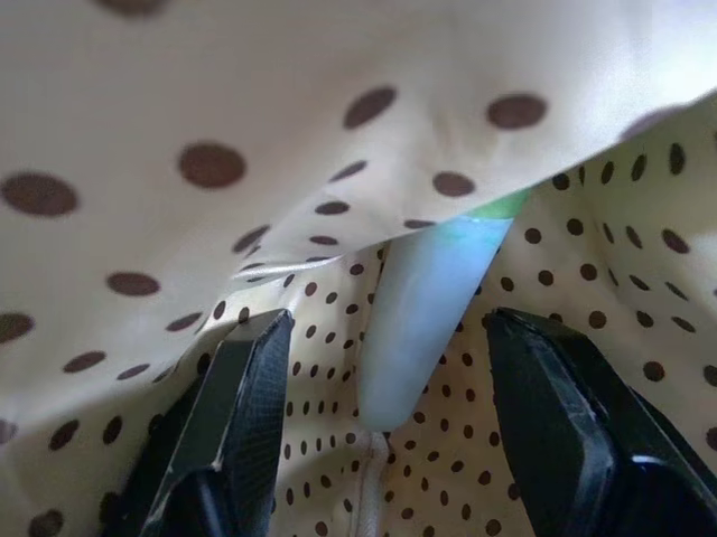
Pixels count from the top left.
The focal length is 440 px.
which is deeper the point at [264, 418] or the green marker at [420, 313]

The green marker at [420, 313]

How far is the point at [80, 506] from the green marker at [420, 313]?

72 mm

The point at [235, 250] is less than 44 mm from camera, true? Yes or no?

No

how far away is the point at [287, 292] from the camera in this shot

106 mm

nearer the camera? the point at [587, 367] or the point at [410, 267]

The point at [587, 367]

